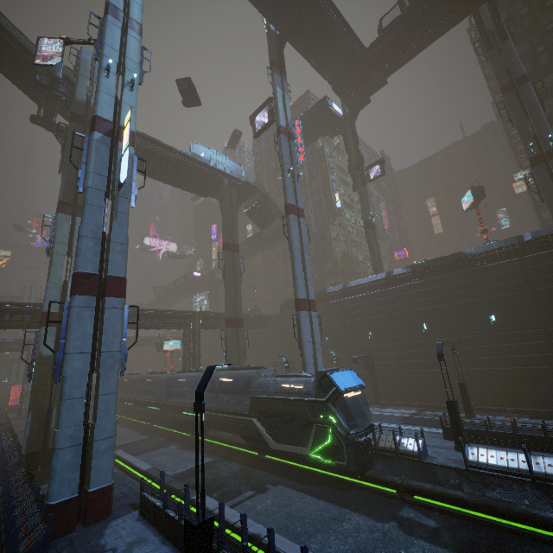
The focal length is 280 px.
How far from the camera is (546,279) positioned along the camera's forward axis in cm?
2209

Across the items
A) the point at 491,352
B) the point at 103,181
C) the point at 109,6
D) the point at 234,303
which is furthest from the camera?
the point at 234,303

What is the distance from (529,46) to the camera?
32938 millimetres

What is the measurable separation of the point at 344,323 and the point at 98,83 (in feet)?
104

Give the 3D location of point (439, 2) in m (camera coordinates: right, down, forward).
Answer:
(17.81, -30.00, 30.23)

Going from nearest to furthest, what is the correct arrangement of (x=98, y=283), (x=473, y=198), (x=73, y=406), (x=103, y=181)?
1. (x=73, y=406)
2. (x=98, y=283)
3. (x=103, y=181)
4. (x=473, y=198)

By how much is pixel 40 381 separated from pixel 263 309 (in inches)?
2019

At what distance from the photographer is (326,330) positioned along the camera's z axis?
36.5 metres

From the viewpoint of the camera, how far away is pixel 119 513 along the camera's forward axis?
11539 millimetres

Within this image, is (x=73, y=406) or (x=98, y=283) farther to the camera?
(x=98, y=283)

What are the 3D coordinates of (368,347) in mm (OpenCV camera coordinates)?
(10645, 8246, 31984)

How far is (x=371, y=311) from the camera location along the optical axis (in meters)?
32.2

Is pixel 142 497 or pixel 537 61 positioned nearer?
pixel 142 497

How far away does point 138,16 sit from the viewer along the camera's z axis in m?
18.9

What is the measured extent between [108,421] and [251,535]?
7362 millimetres

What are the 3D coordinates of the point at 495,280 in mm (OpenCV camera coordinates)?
(19334, 343, 24406)

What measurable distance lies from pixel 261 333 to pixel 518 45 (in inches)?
1995

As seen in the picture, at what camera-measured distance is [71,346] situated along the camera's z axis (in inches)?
464

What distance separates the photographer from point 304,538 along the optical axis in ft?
34.9

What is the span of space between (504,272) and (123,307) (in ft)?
96.3

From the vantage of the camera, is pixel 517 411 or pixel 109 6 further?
pixel 517 411

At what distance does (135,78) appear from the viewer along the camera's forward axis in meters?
17.5

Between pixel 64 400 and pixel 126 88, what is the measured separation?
17.5 metres
